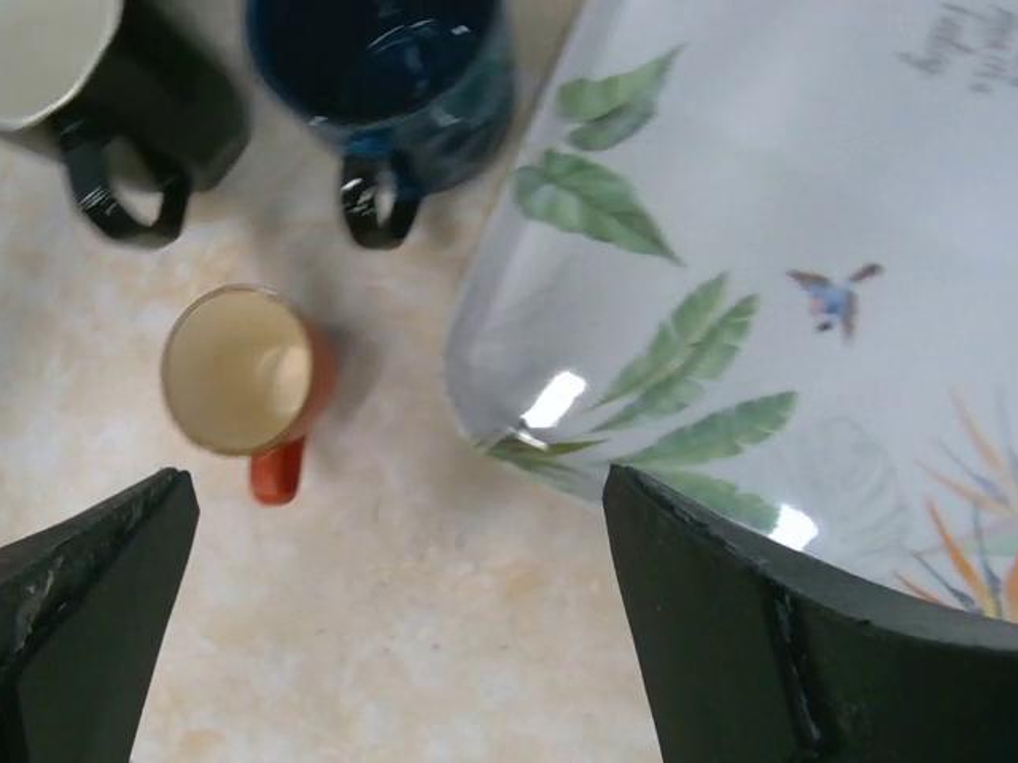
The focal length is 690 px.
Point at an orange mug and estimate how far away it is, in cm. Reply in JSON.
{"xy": [250, 361], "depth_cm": 26.5}
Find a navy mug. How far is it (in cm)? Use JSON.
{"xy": [390, 70], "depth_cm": 29.1}
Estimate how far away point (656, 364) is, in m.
0.272
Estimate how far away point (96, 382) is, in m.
0.337
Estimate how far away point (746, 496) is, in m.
0.262
